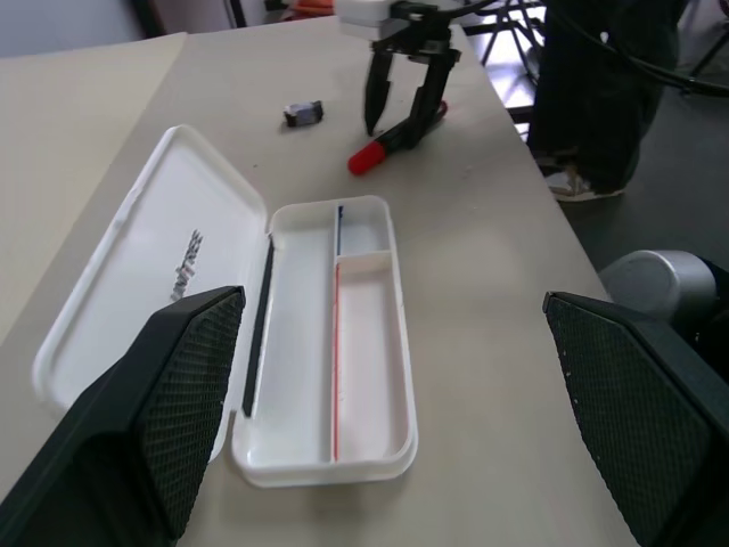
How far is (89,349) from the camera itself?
0.157m

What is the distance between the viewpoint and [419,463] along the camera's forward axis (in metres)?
0.203

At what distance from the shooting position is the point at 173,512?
66 millimetres

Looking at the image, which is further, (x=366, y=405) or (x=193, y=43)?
(x=193, y=43)

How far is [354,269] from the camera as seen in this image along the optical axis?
11.47 inches

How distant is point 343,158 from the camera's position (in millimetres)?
393

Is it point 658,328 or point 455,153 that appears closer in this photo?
point 658,328

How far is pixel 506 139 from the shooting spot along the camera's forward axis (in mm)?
392

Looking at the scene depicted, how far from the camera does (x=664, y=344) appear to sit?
2.71 inches

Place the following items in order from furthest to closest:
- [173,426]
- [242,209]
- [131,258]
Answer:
1. [242,209]
2. [131,258]
3. [173,426]

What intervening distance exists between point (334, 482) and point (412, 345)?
8.2 cm

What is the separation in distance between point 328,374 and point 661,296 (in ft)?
0.970

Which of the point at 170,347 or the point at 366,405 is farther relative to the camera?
the point at 366,405

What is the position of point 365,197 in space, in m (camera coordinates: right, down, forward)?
(0.001, -0.059, 0.337)

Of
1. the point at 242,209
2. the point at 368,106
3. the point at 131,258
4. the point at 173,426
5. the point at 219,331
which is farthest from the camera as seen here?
the point at 368,106

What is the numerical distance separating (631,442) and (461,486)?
14.0 centimetres

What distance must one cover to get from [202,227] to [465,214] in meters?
0.182

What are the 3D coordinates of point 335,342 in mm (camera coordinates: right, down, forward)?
(-16, 37, 253)

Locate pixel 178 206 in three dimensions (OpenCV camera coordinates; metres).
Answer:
(-0.091, -0.034, 0.220)

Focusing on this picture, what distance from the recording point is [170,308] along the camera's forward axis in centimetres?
8.1

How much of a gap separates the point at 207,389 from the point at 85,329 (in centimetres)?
10.6

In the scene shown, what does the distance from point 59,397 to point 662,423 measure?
16.2cm

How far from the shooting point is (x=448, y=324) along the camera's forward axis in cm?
25.7
